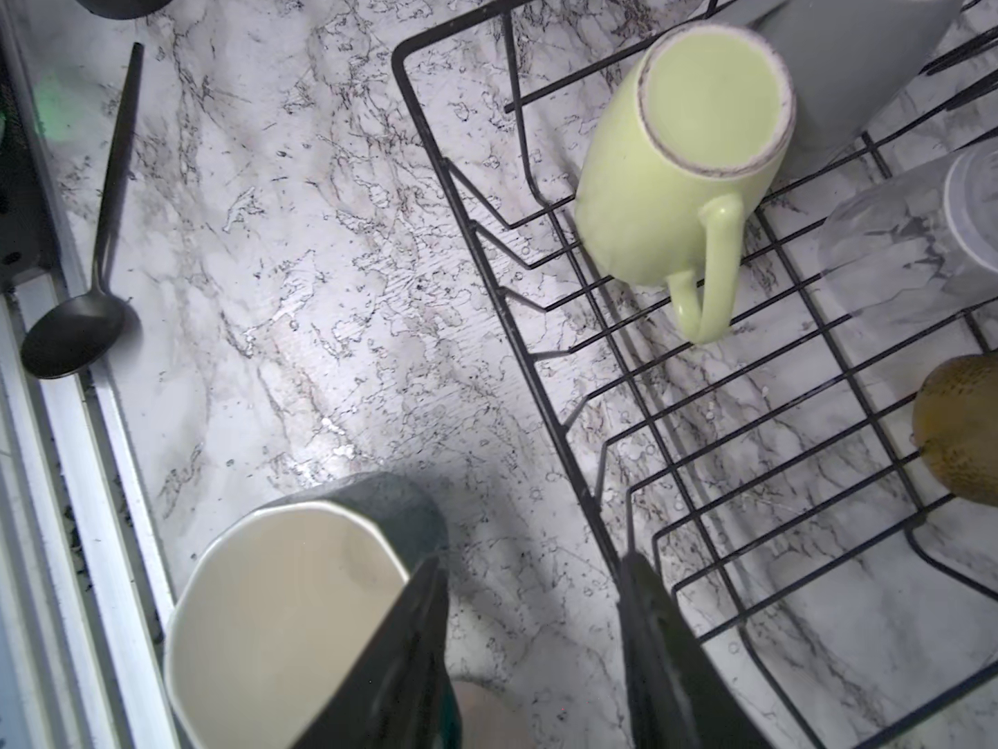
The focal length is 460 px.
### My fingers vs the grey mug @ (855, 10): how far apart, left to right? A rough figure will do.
My estimate is 12 cm to the right.

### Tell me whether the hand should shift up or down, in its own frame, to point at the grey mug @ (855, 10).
In the gripper's own frame, pointing straight at the grey mug @ (855, 10) requires the gripper to move up.

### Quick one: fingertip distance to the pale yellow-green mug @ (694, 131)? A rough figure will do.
roughly 15 cm

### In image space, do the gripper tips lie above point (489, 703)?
Yes.

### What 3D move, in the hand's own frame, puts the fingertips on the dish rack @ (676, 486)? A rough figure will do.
It's 8 cm to the right, 11 cm down and 14 cm forward.

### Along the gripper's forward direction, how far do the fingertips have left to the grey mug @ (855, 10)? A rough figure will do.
Close to 15 cm.

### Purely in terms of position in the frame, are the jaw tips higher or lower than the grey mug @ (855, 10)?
In the frame, the jaw tips appear lower than the grey mug @ (855, 10).

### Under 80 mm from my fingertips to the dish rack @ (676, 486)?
no

